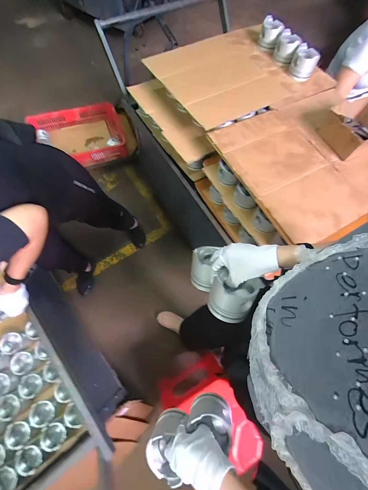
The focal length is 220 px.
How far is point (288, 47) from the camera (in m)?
0.855
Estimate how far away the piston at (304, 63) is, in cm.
86.2
